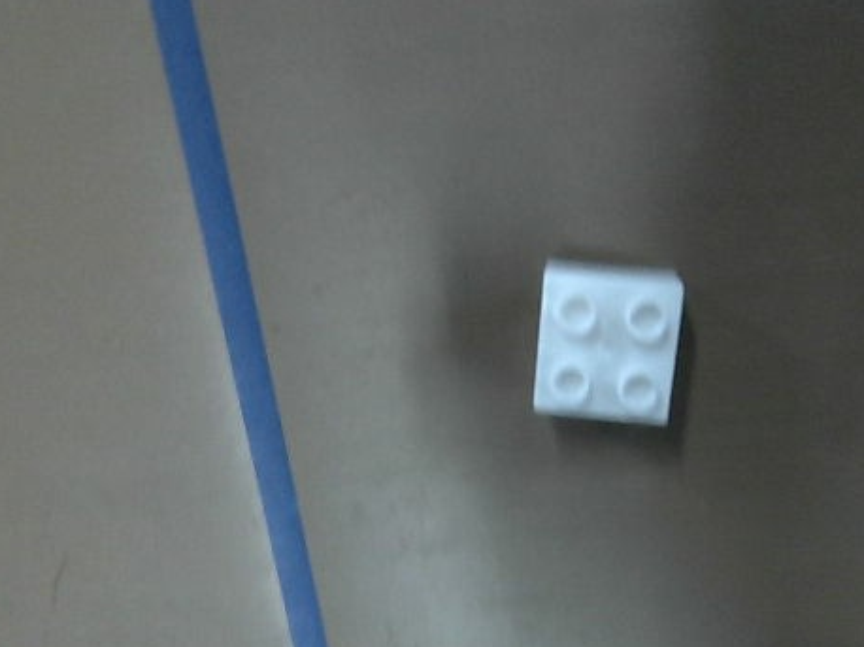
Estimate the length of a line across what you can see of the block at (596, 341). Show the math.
True size: about 3.2 cm
Edges: (540, 336), (675, 348)
Size in the image = sqrt((675 - 540)^2 + (348 - 336)^2) = 136 px
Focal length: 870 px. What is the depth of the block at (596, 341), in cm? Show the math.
Distance = focal length * true size / size in the image = 870 * 3.2 / 136 = 20.5 cm
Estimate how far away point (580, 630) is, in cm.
24.9
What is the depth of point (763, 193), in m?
0.21
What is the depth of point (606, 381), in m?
0.21
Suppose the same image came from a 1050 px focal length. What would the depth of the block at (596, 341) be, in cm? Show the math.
Distance = focal length * true size / size in the image = 1050 * 3.2 / 136 = 24.7 cm
